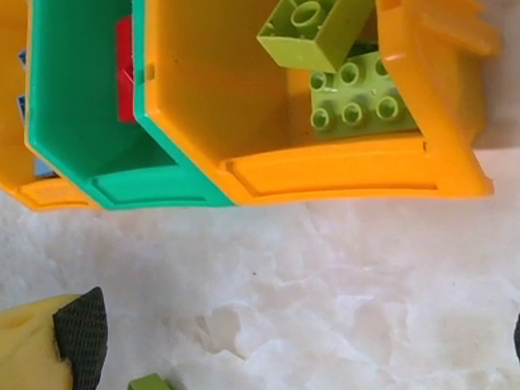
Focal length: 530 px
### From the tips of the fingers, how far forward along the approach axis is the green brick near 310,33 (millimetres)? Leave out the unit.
133

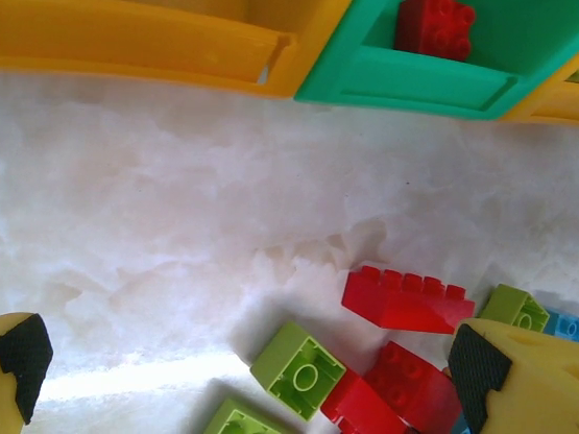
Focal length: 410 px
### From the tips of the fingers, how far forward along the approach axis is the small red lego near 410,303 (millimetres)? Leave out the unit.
87

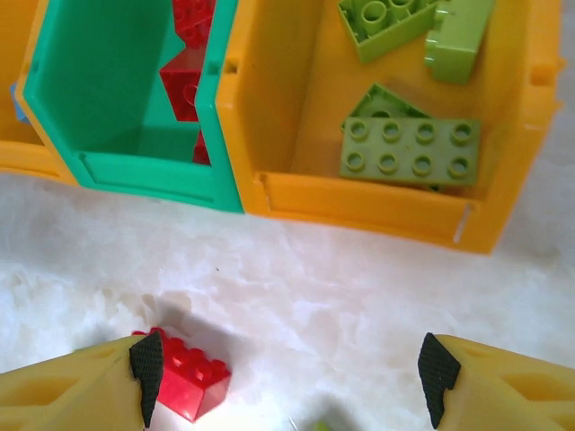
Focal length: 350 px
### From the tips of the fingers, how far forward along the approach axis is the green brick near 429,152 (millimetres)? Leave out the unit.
96

